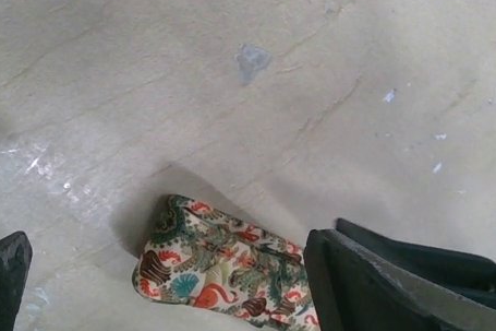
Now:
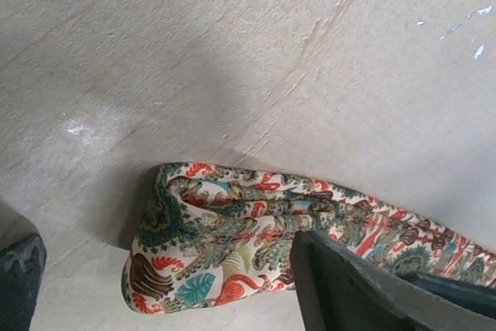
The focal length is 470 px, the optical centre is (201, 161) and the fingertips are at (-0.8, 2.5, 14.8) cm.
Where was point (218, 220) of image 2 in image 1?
[210, 229]
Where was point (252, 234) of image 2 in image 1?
[233, 253]
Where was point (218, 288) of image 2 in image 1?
[199, 290]
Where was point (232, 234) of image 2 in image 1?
[218, 244]
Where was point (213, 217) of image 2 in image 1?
[206, 227]
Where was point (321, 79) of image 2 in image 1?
[308, 160]
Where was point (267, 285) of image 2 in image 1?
[235, 308]
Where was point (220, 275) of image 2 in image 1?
[203, 280]
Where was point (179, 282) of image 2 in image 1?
[175, 274]
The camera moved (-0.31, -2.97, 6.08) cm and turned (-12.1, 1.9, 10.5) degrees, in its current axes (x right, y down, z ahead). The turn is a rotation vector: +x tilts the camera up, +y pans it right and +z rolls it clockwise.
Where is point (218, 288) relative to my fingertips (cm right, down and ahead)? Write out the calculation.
Match in image 1: (199, 290)
Lens distortion: small
With the camera's turn undone = (199, 290) rotated by (12.1, -1.9, -10.5) degrees = (198, 188)
Shift in y = 188 - 288 = -100 px
Pixels from centre = 188 - 161 = 27 px
Depth = (focal length * move down - pixels from centre * move ahead) / shift = (470 * (-2.97) - 27 * 6.08) / (-100) = (-1395.9 - 164.16) / (-100) = -1560.06 / (-100) = 15.6 cm
Right of the camera = (x - centre x) * depth / focal length = (218 - 201) * 15.6 / 470 = 0.6 cm
Down from the camera = (y - centre y) * depth / focal length = (288 - 161) * 15.6 / 470 = 4.2 cm
Offset = (right, down, depth) - fingertips = (0.6, 4.2, 15.6) - (-0.8, 2.5, 14.8) = (1.4, 1.7, 0.8) cm
Between the fingers? maybe
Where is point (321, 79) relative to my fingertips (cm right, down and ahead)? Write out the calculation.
Match in image 1: (308, 160)
Lens distortion: small
With the camera's turn undone = (308, 160) rotated by (12.1, -1.9, -10.5) degrees = (283, 41)
Shift in x = 283 - 321 = -38 px
Pixels from centre = 283 - 201 = 82 px
Depth = (focal length * move right - pixels from centre * move ahead) / shift = (470 * (-0.31) - 82 * 6.08) / (-38) = (-145.7 - 498.56) / (-38) = -644.26 / (-38) = 17.0 cm
Right of the camera = (x - centre x) * depth / focal length = (321 - 201) * 17.0 / 470 = 4.3 cm
Down from the camera = (y - centre y) * depth / focal length = (79 - 161) * 17.0 / 470 = -3.0 cm
Offset = (right, down, depth) - fingertips = (4.3, -3.0, 17.0) - (-0.8, 2.5, 14.8) = (5.1, -5.5, 2.2) cm
Between the fingers? no
